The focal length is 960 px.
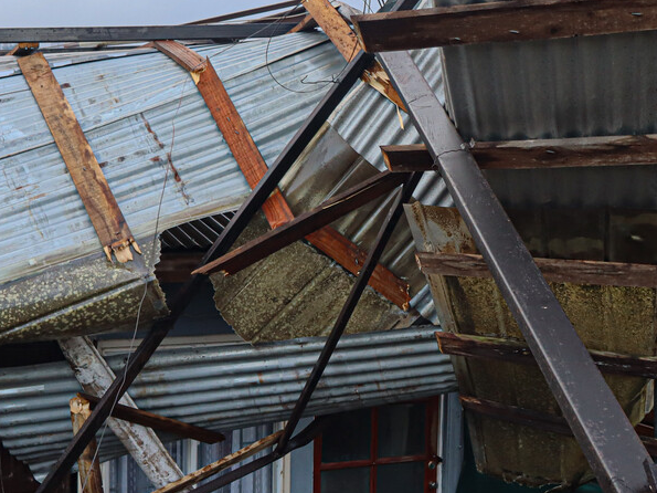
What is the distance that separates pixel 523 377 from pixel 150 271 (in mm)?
1843

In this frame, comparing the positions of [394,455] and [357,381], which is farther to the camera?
[394,455]

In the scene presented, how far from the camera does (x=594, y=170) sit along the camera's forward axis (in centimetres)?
323

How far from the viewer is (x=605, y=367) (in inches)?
150

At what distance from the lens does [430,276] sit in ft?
13.9

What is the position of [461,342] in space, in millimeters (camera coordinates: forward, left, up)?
(4363, -609, -439)

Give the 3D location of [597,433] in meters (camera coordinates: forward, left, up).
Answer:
(1.80, -0.52, -0.36)

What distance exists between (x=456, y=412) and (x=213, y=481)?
2.61m

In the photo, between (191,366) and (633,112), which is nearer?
(633,112)

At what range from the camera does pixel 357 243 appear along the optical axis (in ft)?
17.8

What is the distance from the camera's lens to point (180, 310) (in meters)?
4.52

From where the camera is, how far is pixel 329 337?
480 cm

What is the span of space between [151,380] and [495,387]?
1.84m

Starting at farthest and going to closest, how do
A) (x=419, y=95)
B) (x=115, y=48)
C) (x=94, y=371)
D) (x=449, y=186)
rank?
(x=115, y=48)
(x=94, y=371)
(x=419, y=95)
(x=449, y=186)

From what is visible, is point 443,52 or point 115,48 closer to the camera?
point 443,52

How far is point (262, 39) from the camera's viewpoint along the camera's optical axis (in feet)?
20.5

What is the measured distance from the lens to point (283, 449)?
540 cm

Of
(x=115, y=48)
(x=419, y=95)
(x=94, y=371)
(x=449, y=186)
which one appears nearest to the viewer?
(x=449, y=186)

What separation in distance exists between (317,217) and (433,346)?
198 centimetres

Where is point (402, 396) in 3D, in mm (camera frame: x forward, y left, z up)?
(5833, -455, -919)

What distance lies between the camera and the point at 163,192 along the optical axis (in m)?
4.97

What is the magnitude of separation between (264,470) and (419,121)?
13.6 feet

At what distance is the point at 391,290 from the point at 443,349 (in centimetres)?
111
